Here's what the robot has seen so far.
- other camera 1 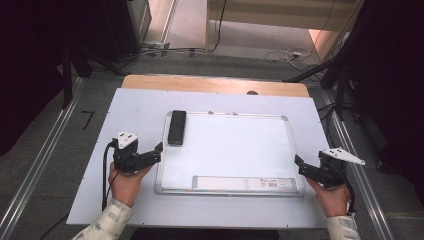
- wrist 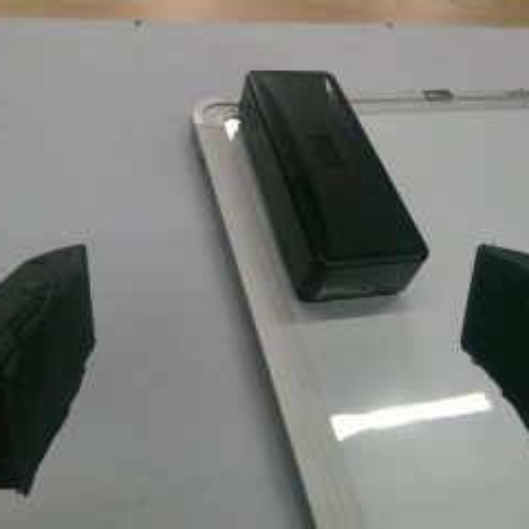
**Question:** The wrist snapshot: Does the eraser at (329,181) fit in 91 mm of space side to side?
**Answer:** Yes

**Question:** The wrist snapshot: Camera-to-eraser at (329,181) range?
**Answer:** Estimated at 202 mm.

